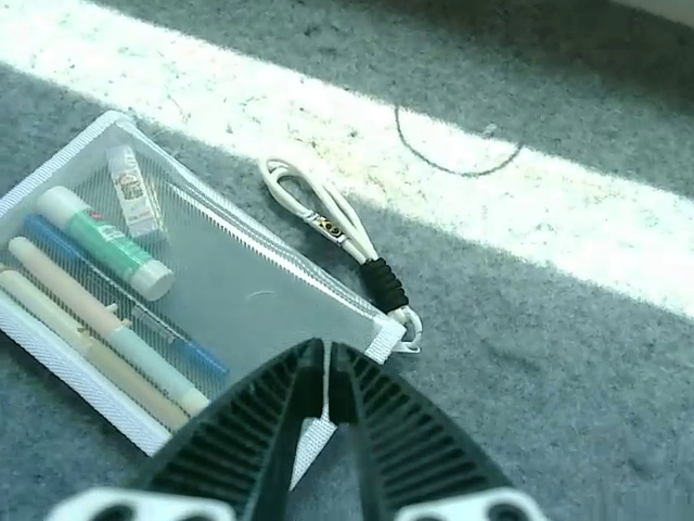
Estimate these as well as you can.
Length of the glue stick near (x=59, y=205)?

9 cm

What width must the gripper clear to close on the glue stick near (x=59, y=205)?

2 cm

